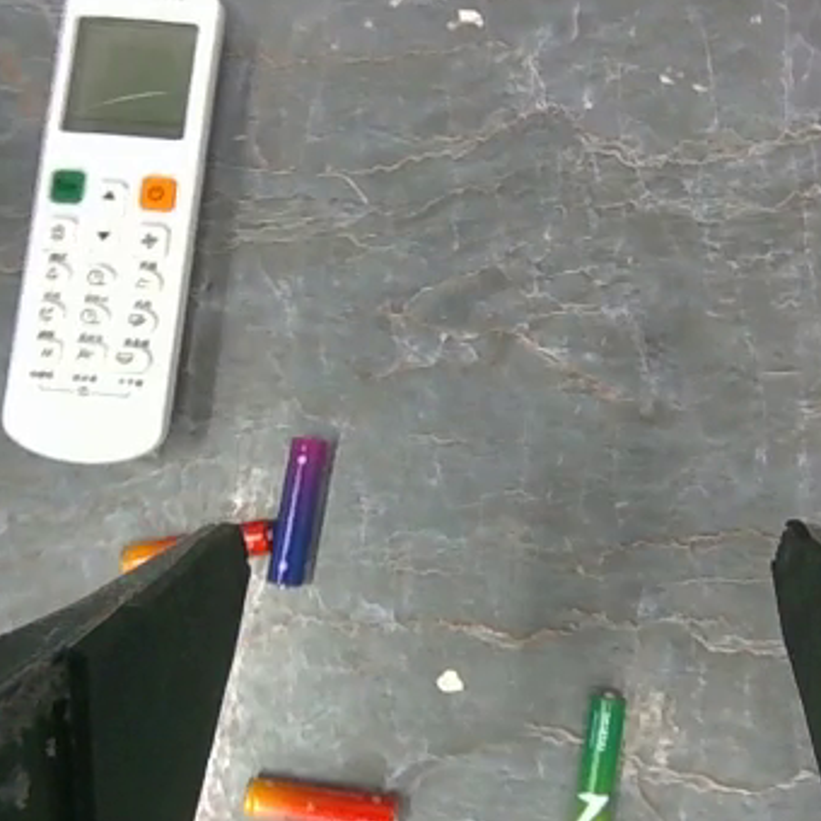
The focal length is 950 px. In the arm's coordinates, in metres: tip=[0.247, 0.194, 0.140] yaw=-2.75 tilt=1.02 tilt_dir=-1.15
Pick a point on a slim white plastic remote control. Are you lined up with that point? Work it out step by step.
Slim white plastic remote control: pixel (124, 146)
Spot straight below the gripper: (529, 553)
Gap right in the picture ≈ -0.114 m
Gap up in the picture ≈ 0.117 m
Picture right, in the arm's axes = (cos(yaw), sin(yaw)) = (cos(-2.75), sin(-2.75)) = (-0.924, -0.382)
Picture up, in the arm's axes = (-sin(yaw), cos(yaw)) = (0.382, -0.924)
Move = gap right × picture right + gap up × picture up = -0.114 × (-0.924, -0.382) + 0.117 × (0.382, -0.924) = (0.150, -0.065) m
New position = tip + move = (0.247, 0.194) + (0.150, -0.065) = (0.397, 0.129) m
Distance to move = √(0.150² + (-0.065)²) = 0.163 m
Lined up (within 0.02 m)? 0.163 ≥ 0.02, so no
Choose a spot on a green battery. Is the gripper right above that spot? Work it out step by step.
Green battery: pixel (607, 708)
Spot straight below the gripper: (529, 553)
Gap right in the picture ≈ 0.022 m
Gap up in the picture ≈ -0.044 m
Picture right, in the arm's axes = (cos(yaw), sin(yaw)) = (cos(-2.75), sin(-2.75)) = (-0.924, -0.382)
Picture up, in the arm's axes = (-sin(yaw), cos(yaw)) = (0.382, -0.924)
Move = gap right × picture right + gap up × picture up = 0.022 × (-0.924, -0.382) + (-0.044) × (0.382, -0.924) = (-0.037, 0.032) m
New position = tip + move = (0.247, 0.194) + (-0.037, 0.032) = (0.210, 0.226) m
Distance to move = √((-0.037)² + 0.032²) = 0.049 m
Lined up (within 0.02 m)? 0.049 ≥ 0.02, so no
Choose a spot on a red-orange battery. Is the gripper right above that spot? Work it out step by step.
Red-orange battery: pixel (286, 802)
Spot straight below the gripper: (529, 553)
Gap right in the picture ≈ -0.068 m
Gap up in the picture ≈ -0.068 m
Picture right, in the arm's axes = (cos(yaw), sin(yaw)) = (cos(-2.75), sin(-2.75)) = (-0.924, -0.382)
Picture up, in the arm's axes = (-sin(yaw), cos(yaw)) = (0.382, -0.924)
Move = gap right × picture right + gap up × picture up = -0.068 × (-0.924, -0.382) + (-0.068) × (0.382, -0.924) = (0.037, 0.089) m
New position = tip + move = (0.247, 0.194) + (0.037, 0.089) = (0.284, 0.283) m
Distance to move = √(0.037² + 0.089²) = 0.096 m
Lined up (within 0.02 m)? 0.096 ≥ 0.02, so no
